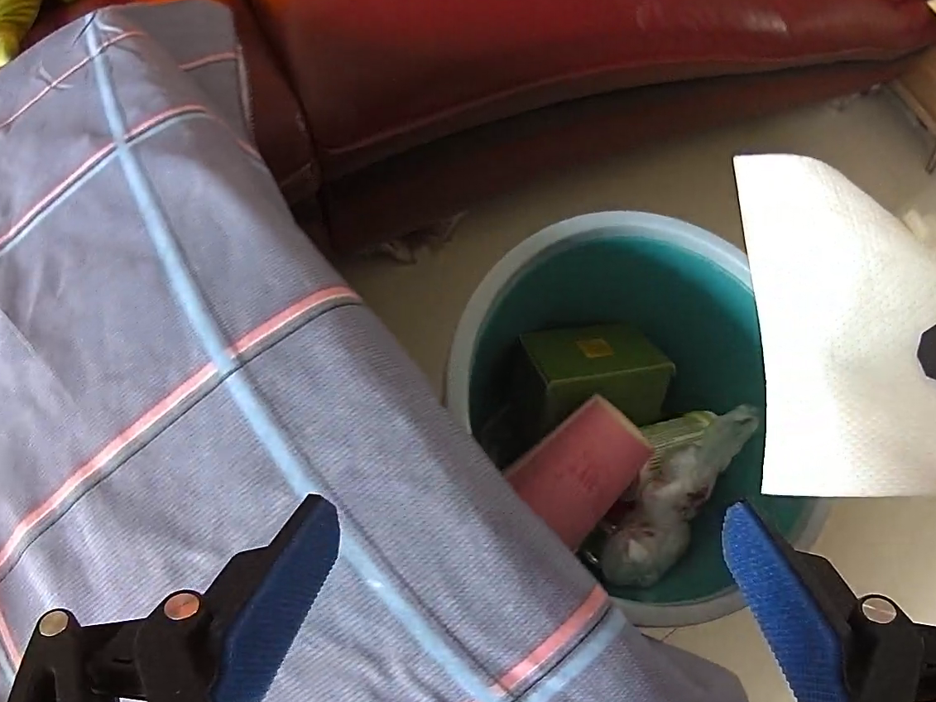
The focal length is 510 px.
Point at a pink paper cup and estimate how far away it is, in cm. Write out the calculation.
Pixel: (576, 471)
Opposite edges: (549, 434), (616, 502)
Apparent size = sqrt((616 - 549)**2 + (502 - 434)**2) = 95 px
True size ~ 5.9 cm
Depth = focal length * true size / apparent size = 510 * 5.9 / 95 = 31.7 cm
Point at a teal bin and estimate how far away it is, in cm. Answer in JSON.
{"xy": [477, 318], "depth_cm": 24.9}
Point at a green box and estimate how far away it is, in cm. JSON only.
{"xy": [592, 367], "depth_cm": 33.4}
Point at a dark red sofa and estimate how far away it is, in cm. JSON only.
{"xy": [543, 20], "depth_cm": 42.4}
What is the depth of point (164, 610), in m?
0.061
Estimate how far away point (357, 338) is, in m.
0.178
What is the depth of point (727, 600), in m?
0.222
